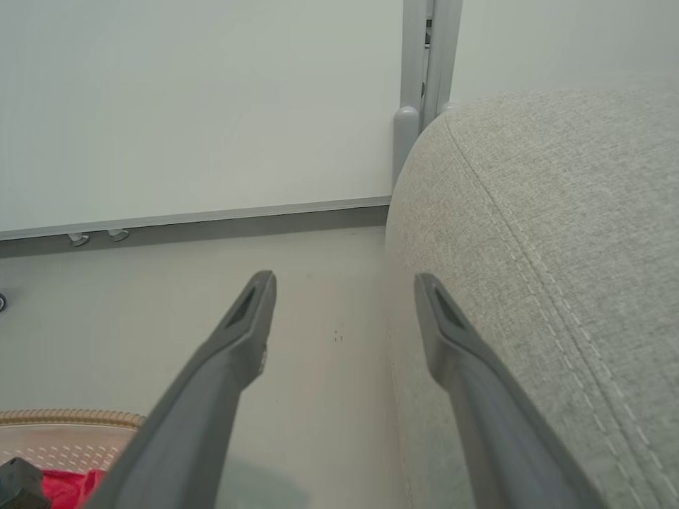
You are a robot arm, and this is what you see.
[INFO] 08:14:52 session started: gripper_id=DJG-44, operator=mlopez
Prompt: Distance from camera to the surface at [39, 307] minus distance to the seat at pixel [622, 248]: what is it? Tell me briefly.
Response: Around 46.6 centimeters deeper.

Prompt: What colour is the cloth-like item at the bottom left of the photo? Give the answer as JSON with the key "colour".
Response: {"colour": "red"}

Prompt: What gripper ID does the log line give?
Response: DJG-44

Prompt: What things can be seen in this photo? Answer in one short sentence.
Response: A fabric-covered piece of furniture, a white panel, a pale floor, two gripper fingers and part of a basket with something red in it.

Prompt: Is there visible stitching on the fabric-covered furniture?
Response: Yes, there is.

